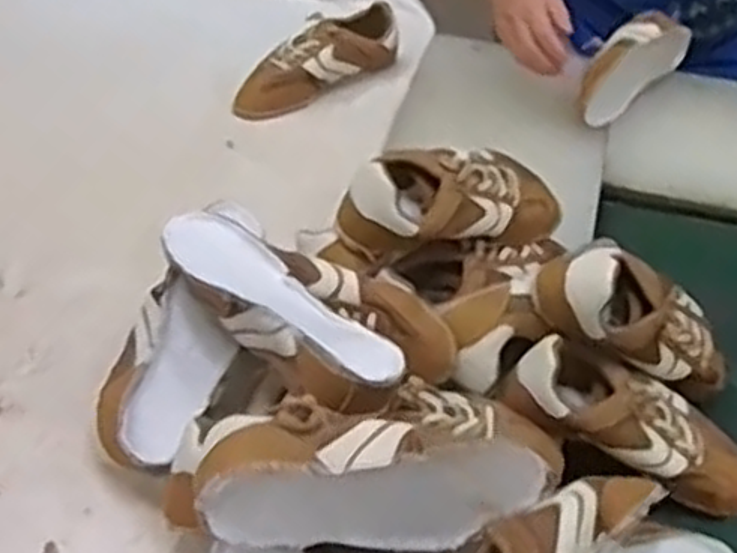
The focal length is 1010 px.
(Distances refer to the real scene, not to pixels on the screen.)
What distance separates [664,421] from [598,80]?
1.579 ft

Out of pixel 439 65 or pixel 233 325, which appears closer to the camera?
pixel 233 325

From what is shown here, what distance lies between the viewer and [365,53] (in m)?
1.233

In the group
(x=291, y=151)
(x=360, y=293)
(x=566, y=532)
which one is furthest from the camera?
(x=291, y=151)

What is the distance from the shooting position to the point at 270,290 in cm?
78.2

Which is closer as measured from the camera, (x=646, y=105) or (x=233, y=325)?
(x=233, y=325)

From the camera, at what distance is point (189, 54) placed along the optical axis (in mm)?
1229

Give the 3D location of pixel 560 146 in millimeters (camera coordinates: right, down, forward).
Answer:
(214, -145, 1125)

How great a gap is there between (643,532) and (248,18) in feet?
2.702

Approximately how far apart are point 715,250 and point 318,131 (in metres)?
0.465

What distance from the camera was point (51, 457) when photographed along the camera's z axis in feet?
2.620

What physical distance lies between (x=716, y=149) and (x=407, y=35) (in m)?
0.427

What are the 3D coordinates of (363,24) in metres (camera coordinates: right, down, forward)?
(-0.005, -0.310, 1.250)

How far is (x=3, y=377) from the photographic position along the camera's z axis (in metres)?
0.864

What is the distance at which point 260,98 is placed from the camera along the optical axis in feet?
3.857

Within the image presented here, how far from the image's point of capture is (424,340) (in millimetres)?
820

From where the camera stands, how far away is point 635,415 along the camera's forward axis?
0.808 meters

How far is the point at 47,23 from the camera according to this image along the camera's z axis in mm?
1252

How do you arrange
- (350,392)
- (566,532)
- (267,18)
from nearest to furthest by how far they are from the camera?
1. (566,532)
2. (350,392)
3. (267,18)

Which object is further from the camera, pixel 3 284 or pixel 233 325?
pixel 3 284

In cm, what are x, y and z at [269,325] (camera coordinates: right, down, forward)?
(-7.3, 3.6, 75.0)

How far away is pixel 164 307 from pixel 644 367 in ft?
1.316

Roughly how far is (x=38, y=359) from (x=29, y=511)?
0.542 ft
